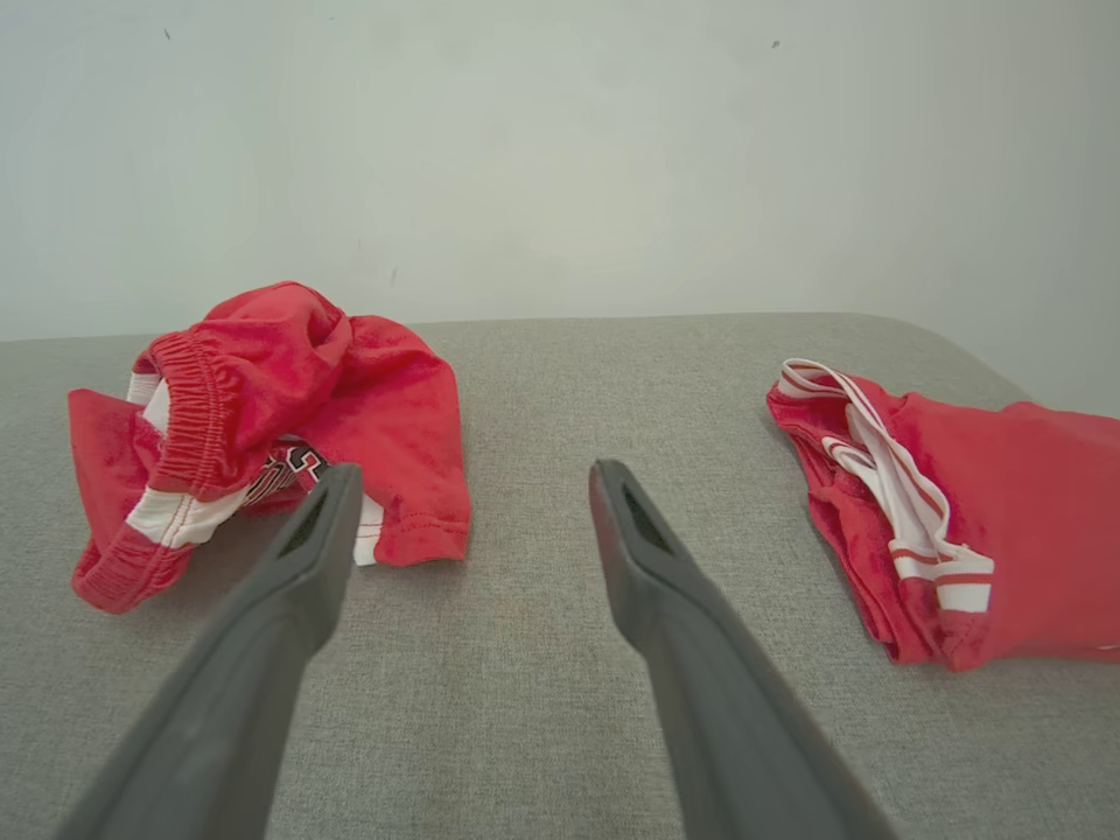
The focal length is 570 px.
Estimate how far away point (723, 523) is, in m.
0.261
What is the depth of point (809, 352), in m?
0.405
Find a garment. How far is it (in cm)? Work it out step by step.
Position in the image: (272, 397)
Opposite edges: (76, 467), (459, 407)
Size in pixels = √((459 - 76)² + (467 - 407)²) = 388 px
Physical size ≈ 15.7 cm
Distance = focal length · physical size / size in pixels = 570 · 15.7 / 388 = 23.1 cm
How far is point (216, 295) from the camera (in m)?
0.658
